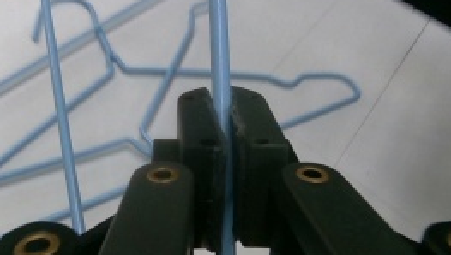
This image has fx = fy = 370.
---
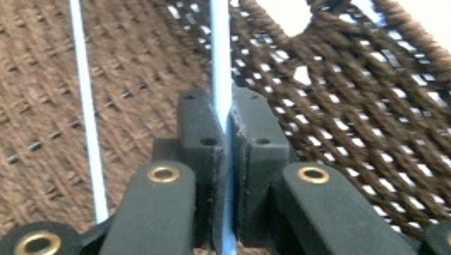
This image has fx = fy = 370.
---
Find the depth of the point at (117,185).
7.6 in
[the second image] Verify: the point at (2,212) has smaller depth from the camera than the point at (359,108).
yep
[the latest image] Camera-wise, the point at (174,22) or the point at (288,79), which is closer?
the point at (288,79)
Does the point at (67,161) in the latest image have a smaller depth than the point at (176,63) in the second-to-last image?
yep
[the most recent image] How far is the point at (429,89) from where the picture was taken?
6.9 in
